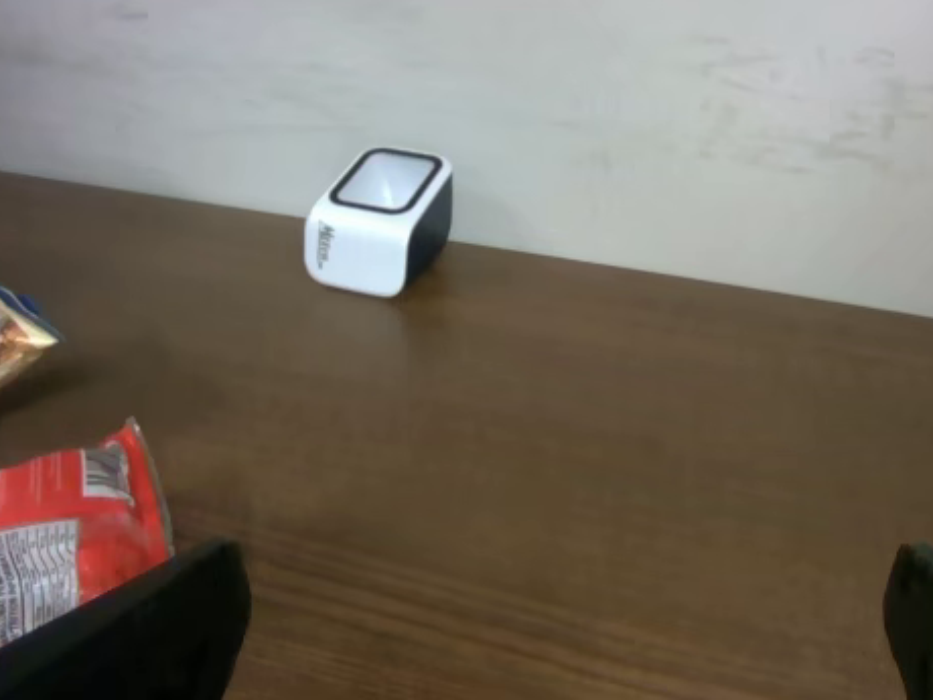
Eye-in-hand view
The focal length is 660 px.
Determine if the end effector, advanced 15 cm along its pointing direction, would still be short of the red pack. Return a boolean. False
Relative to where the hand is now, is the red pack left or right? Left.
